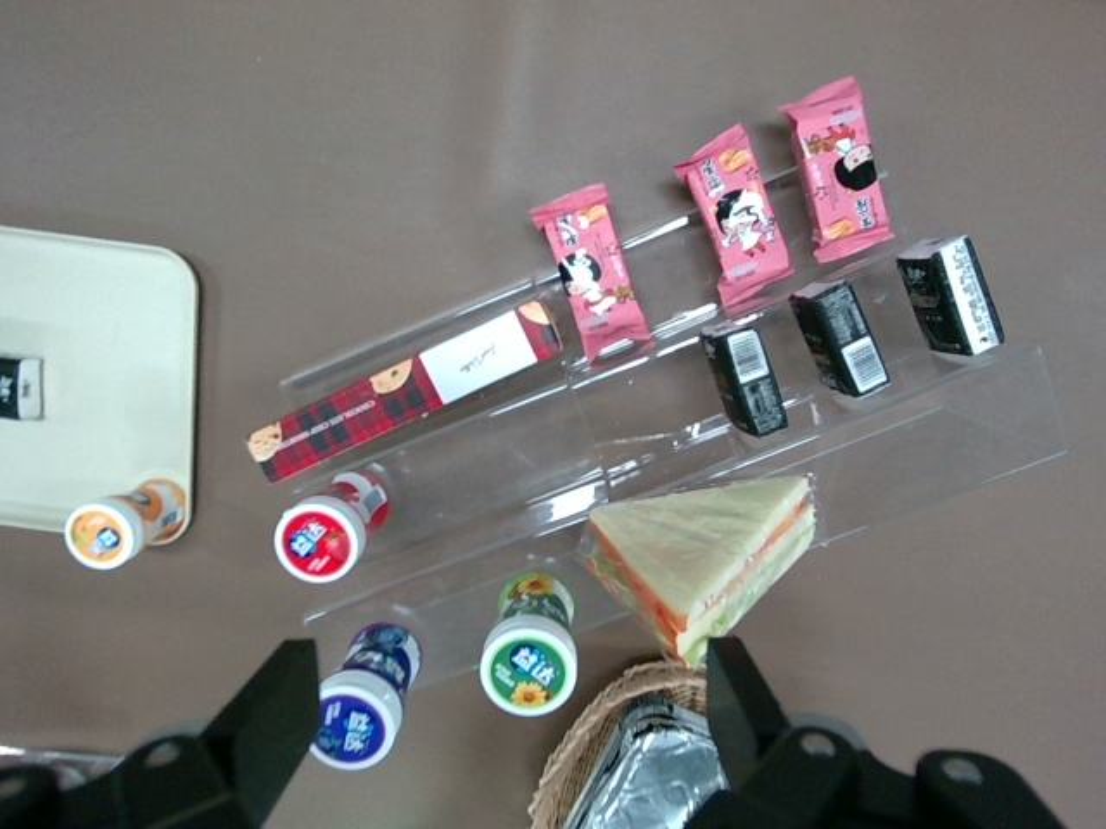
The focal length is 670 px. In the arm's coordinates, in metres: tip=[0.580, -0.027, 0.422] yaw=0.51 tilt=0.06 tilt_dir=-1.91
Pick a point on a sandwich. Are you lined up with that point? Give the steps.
Sandwich: pixel (688, 560)
Where the gripper would land: (574, 394)
Error right in the picture ~ 0.068 m
Error up in the picture ~ -0.062 m
Picture right, in the arm's axes = (cos(yaw), sin(yaw)) = (cos(0.51), sin(0.51)) = (0.873, 0.488)
Picture up, in the arm's axes = (-sin(yaw), cos(yaw)) = (-0.488, 0.873)
Move = error right * picture right + error up * picture up = 0.068 * (0.873, 0.488) + (-0.062) * (-0.488, 0.873) = (0.090, -0.021) m
New position = tip + move = (0.580, -0.027) + (0.090, -0.021) = (0.670, -0.048) m
Distance to move = sqrt(0.090**2 + (-0.021)**2) = 0.092 m
Lined up (within 0.02 m)? 0.092 >= 0.02, so no
